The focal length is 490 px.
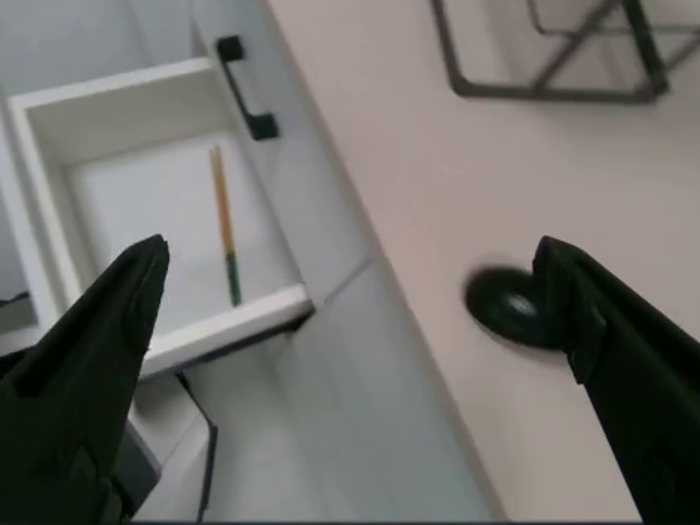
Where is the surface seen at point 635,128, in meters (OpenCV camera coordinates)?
(0.189, -0.089, 0.333)

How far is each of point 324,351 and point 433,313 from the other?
286mm

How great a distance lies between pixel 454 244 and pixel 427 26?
0.145 m

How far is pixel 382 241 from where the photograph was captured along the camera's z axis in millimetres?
256

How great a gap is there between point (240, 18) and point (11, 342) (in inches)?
22.86

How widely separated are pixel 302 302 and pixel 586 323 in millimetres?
452

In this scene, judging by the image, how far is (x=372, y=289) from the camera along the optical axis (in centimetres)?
34.5

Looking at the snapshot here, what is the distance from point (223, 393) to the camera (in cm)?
88.3

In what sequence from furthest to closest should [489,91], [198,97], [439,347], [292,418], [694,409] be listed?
[292,418] > [198,97] > [489,91] > [439,347] > [694,409]

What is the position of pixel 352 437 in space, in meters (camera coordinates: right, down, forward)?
(0.002, 0.194, 0.536)

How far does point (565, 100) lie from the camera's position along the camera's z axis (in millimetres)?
322

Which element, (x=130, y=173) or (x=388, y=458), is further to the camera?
(x=130, y=173)

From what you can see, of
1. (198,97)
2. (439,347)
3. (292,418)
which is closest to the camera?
(439,347)

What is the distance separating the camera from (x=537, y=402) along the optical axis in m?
0.252

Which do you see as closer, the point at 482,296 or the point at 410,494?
the point at 482,296

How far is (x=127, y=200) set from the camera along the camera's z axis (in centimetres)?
64.4

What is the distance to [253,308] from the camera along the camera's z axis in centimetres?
51.8

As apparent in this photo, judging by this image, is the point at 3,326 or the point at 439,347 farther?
the point at 3,326

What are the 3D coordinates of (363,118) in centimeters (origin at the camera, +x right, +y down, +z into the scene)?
(0.7, -8.1, 27.5)

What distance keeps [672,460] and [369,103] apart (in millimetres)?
238

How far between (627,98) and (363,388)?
302 mm

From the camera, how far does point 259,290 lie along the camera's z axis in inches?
25.49

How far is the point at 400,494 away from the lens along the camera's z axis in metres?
0.442
